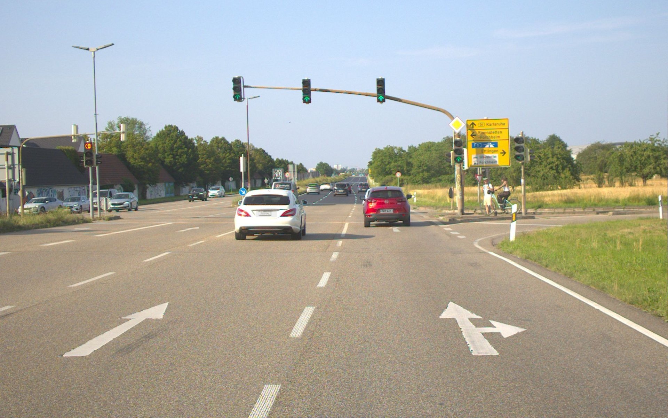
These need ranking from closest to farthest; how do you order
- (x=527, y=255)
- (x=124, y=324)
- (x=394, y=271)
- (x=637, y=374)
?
(x=637, y=374) < (x=124, y=324) < (x=394, y=271) < (x=527, y=255)

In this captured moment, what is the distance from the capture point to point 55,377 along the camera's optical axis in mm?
9433

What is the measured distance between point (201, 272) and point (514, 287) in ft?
19.1

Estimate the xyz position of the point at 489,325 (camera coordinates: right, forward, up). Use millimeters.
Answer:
(1679, 12683, -1271)

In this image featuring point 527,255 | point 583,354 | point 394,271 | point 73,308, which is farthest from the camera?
point 527,255

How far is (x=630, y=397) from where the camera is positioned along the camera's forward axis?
8.37 meters

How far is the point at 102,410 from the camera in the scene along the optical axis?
8.15m

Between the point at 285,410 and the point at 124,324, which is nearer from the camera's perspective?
the point at 285,410

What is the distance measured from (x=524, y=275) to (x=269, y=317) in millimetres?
6930

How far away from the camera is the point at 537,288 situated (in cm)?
1716

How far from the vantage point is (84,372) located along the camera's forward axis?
968 cm

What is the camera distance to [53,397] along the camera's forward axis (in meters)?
8.57

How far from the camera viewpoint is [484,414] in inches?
307

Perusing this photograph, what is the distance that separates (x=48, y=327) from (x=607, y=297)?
7366 mm

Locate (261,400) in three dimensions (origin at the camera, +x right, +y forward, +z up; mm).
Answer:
(-493, 8300, -1355)

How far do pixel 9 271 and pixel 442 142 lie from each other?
36682 mm

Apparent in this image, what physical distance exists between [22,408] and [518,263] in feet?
49.2

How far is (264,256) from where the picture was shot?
24.7 m

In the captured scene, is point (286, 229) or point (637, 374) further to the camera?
point (286, 229)

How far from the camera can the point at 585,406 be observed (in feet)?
26.8

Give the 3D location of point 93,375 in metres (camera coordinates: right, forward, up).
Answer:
(-1.90, 9.50, -1.35)

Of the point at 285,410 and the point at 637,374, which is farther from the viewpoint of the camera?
the point at 637,374

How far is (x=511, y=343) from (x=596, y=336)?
1143mm
